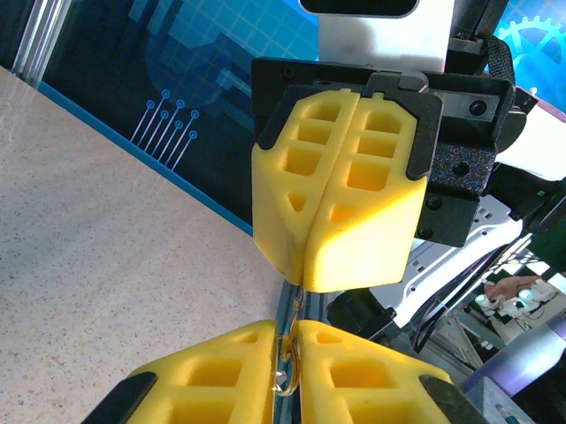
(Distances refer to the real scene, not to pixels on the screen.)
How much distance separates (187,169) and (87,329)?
0.473 m

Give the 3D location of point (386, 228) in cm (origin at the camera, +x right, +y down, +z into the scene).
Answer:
(2.6, 0.4, 8.8)

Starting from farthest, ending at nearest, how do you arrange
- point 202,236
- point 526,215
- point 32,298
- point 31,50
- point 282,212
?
point 31,50
point 202,236
point 526,215
point 32,298
point 282,212

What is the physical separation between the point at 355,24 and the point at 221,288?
450 mm

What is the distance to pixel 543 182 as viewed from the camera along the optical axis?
1.291ft

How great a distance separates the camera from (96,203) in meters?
0.509

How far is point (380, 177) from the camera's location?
0.309 ft

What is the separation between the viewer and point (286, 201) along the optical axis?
89 mm

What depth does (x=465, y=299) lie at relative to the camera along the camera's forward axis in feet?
2.521

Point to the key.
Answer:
(288, 340)

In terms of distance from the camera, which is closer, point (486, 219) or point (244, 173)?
point (486, 219)

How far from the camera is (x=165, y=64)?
0.704 m

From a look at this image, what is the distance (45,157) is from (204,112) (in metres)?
0.309

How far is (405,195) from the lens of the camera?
86mm

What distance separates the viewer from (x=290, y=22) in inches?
25.48

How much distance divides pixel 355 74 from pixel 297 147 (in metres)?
0.052

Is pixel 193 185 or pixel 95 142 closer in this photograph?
pixel 95 142

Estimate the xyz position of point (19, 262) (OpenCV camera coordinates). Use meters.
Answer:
(-0.277, 0.054, 0.358)
